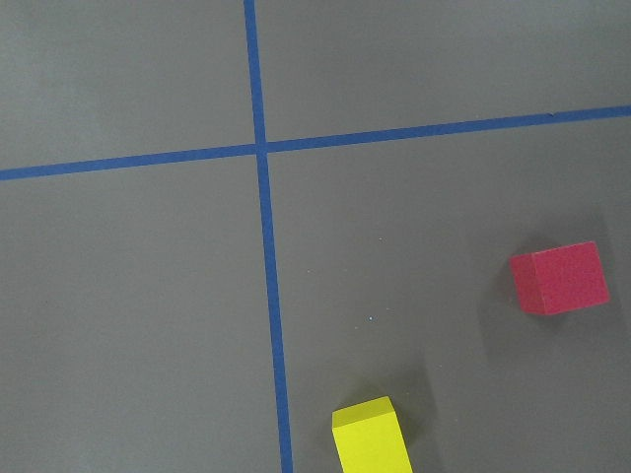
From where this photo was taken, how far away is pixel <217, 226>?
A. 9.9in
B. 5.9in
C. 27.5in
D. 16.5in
D
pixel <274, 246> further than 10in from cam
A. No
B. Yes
B
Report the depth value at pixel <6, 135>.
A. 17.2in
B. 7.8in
A
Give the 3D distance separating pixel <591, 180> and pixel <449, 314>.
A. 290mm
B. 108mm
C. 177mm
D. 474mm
C
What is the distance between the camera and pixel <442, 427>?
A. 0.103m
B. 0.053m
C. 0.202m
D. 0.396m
D
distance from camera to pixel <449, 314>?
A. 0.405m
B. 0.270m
A
